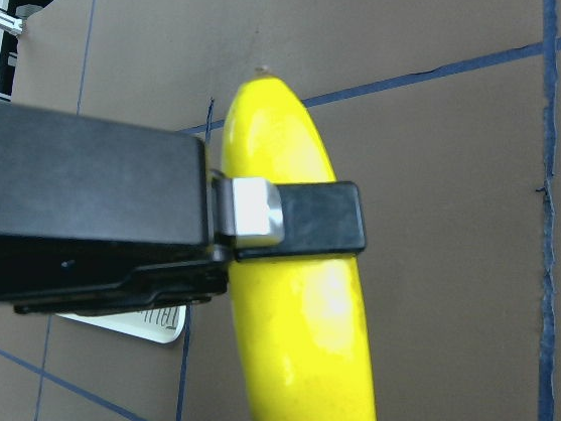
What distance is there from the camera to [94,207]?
99mm

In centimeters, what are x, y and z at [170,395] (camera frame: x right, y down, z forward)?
(-14.0, 23.5, 58.6)

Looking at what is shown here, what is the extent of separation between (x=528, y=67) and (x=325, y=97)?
19.5cm

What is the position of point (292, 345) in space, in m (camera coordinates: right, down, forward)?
(0.003, 0.039, 0.132)

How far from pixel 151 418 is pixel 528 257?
0.497 metres

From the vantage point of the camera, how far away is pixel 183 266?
126mm

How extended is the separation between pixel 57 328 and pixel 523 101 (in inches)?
31.18

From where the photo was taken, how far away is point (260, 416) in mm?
139

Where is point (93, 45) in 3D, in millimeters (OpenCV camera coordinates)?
(-362, -318, 898)

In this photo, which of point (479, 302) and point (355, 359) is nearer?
point (355, 359)

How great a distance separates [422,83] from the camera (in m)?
0.426

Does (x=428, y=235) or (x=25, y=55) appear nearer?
(x=428, y=235)

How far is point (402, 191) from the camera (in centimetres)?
42.2

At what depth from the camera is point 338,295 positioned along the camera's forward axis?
0.443 feet

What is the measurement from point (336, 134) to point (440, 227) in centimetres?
14.8

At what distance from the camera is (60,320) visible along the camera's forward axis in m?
0.809

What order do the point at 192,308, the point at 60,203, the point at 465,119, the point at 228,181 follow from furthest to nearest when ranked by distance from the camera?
the point at 192,308 → the point at 465,119 → the point at 228,181 → the point at 60,203

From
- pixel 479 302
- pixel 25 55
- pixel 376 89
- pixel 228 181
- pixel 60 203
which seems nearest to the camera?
pixel 60 203

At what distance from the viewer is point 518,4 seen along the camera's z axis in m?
0.381

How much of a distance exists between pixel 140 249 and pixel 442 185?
339 mm

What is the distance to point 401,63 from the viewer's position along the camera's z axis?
444mm

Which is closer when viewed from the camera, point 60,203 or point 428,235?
point 60,203

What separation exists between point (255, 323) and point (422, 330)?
29.0 centimetres
